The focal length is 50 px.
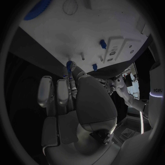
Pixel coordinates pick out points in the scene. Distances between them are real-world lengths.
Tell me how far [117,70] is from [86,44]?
0.436m

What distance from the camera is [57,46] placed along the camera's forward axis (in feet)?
0.295

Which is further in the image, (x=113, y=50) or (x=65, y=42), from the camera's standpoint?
(x=113, y=50)

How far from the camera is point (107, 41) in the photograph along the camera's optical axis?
10.2 centimetres

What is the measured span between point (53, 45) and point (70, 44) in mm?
43

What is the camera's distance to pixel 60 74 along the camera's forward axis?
0.771ft

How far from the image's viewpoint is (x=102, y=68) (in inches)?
10.43

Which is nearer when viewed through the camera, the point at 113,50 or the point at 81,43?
the point at 81,43

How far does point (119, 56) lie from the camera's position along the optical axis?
16.2cm

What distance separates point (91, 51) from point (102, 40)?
4.6 cm

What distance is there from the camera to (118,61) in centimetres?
20.1

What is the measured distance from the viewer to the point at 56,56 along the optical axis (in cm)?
11.6

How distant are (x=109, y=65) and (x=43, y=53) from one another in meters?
0.311

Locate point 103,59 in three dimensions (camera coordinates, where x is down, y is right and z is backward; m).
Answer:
(-0.079, 0.095, -0.176)

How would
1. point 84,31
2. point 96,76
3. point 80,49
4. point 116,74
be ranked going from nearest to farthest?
point 84,31 < point 80,49 < point 96,76 < point 116,74

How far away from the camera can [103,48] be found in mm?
106

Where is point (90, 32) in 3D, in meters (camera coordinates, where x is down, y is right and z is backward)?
(-0.089, 0.020, -0.080)

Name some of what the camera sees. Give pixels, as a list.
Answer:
- small blue peg [69,65]
